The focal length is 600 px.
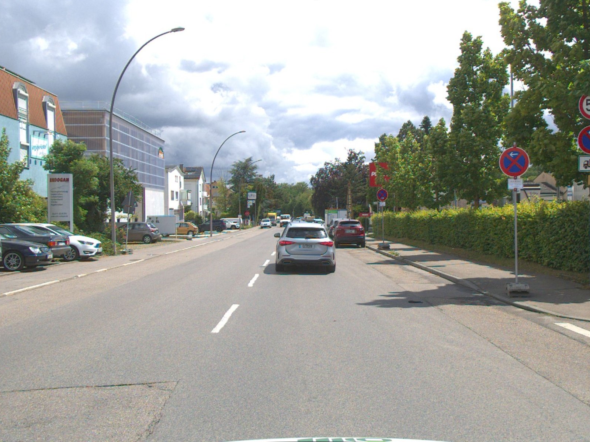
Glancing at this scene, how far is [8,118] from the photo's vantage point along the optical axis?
127ft

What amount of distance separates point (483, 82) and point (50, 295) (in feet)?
57.5

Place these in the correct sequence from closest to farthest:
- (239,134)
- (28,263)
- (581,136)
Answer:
(581,136) → (28,263) → (239,134)

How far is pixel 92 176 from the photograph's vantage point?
40104 millimetres

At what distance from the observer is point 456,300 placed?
1167cm

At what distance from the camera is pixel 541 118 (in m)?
14.8

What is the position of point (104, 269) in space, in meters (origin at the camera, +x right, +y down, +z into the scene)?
(-6.71, 1.61, 21.24)

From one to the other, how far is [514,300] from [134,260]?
1843cm

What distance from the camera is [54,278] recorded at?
58.3 feet

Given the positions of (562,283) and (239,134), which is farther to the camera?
(239,134)

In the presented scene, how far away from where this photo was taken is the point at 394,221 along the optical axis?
138ft

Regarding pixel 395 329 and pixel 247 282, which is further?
pixel 247 282

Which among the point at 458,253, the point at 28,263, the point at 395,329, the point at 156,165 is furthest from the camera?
the point at 156,165

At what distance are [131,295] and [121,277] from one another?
5.38m

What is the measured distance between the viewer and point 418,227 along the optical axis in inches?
1341

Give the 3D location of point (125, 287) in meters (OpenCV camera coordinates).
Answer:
(-4.08, 1.54, 14.51)

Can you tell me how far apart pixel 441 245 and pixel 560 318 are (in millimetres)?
18966

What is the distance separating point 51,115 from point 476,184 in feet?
115

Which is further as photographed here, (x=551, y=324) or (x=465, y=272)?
(x=465, y=272)

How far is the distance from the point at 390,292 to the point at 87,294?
6.78m

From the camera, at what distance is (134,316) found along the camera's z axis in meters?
9.82

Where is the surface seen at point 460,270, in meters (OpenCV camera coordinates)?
(4.71, 1.35, 16.87)

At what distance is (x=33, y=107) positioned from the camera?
43.1 meters
